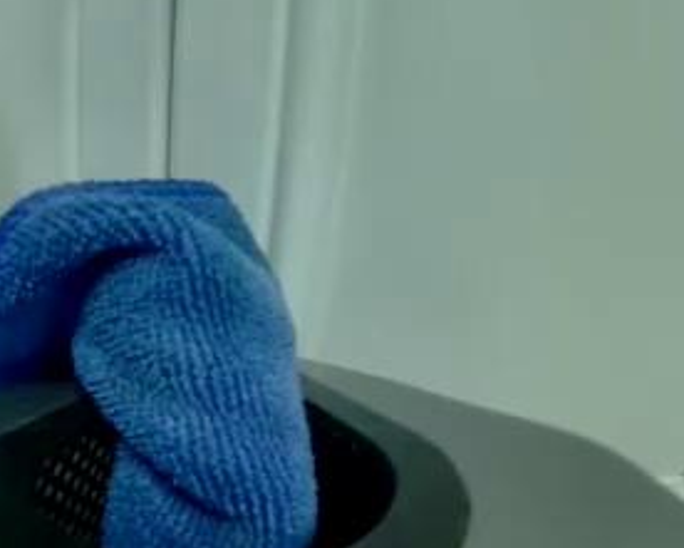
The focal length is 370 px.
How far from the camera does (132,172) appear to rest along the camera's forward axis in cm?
9.9

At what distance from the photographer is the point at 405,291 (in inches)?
4.65

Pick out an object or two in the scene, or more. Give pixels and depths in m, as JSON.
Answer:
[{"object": "blue cloth", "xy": [152, 365], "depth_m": 0.058}]

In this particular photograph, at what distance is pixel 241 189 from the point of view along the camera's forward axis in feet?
0.328

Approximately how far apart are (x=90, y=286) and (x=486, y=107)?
0.101m

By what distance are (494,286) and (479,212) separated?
25mm

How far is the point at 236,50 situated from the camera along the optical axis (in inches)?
3.18

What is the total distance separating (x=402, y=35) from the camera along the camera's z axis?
3.24 inches

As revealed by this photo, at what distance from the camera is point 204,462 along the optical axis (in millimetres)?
58

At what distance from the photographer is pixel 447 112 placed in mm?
92

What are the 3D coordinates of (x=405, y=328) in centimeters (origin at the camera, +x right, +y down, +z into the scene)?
(2.0, 1.7, 12.6)

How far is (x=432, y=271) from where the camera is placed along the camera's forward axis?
0.375 ft

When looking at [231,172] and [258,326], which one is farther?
[231,172]

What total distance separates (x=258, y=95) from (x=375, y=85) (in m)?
0.030

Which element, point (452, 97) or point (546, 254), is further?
point (546, 254)

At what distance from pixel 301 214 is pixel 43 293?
69mm

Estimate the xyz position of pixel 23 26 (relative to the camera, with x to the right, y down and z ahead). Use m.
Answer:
(-0.108, -0.084, 0.078)

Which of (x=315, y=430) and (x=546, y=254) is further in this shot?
(x=546, y=254)
